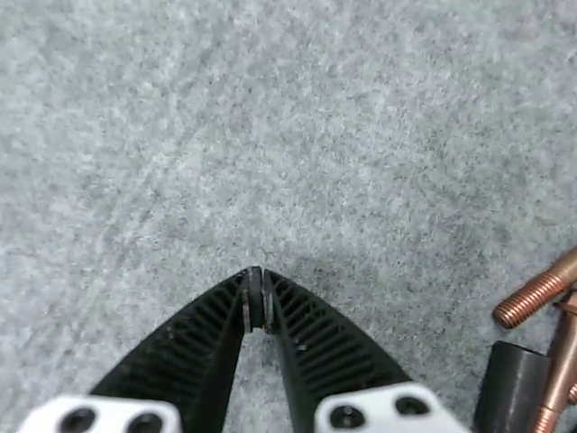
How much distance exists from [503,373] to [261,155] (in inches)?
4.61

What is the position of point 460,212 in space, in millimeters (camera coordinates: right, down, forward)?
(70, 1, 157)

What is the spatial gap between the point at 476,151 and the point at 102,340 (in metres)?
0.155

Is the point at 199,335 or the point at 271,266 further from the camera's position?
the point at 271,266

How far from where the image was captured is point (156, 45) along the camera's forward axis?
5.80 inches

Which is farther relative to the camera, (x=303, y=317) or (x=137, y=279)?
(x=137, y=279)

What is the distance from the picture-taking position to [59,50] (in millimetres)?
148

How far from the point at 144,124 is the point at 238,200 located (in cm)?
4.3

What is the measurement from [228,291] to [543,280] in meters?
0.118

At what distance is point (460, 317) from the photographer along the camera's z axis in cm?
15.5

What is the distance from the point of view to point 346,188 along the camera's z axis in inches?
6.02

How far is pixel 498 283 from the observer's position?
15.7 cm

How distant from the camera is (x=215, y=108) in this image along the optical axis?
149mm

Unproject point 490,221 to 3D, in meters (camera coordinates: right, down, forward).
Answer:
(0.082, 0.004, 0.158)

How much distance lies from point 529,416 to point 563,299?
4.5cm

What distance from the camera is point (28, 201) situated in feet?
0.474

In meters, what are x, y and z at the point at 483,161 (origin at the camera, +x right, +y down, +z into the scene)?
(0.079, -0.018, 0.158)

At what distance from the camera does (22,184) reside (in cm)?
14.5

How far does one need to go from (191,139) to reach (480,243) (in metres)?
0.116

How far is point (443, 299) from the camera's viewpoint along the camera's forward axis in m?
0.155
